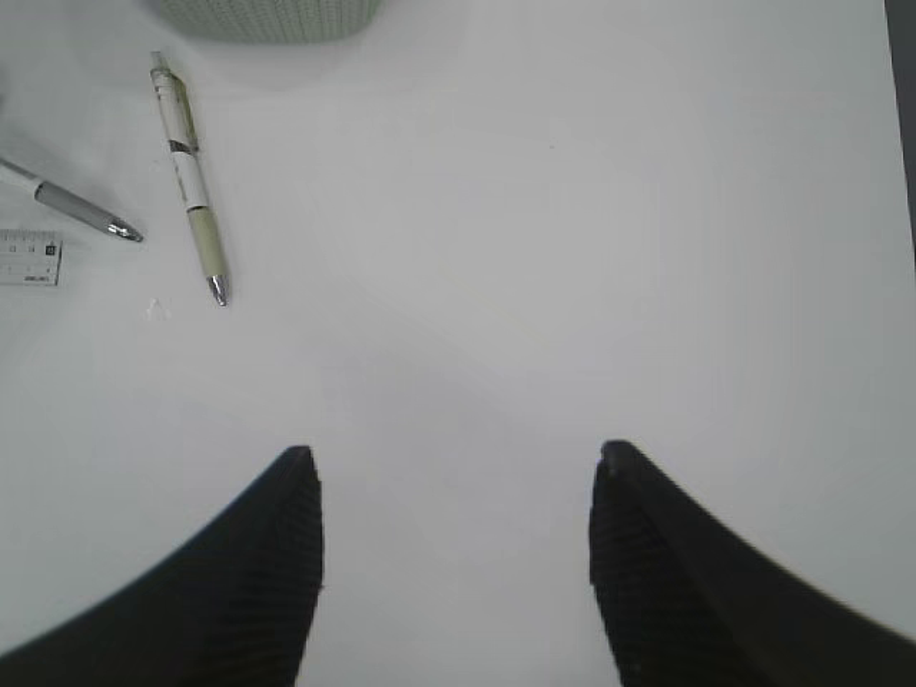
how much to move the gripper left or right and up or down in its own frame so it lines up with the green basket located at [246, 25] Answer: left by 106 mm and up by 58 mm
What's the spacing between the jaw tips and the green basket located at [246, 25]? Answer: 337 mm
